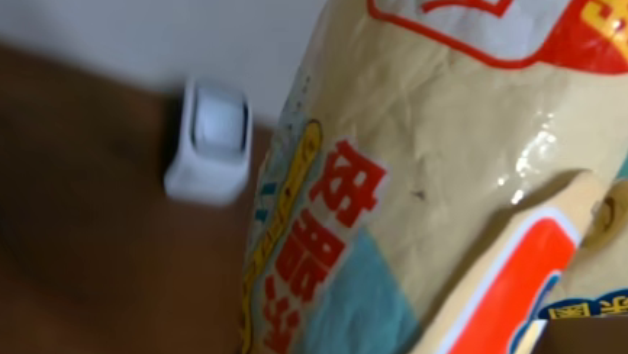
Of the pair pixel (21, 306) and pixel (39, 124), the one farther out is pixel (39, 124).
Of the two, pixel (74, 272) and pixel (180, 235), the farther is pixel (180, 235).
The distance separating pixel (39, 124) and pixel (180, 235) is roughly 18.7 centimetres.
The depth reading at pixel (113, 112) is 58.7 centimetres.
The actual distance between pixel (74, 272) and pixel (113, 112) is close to 20.5 centimetres.
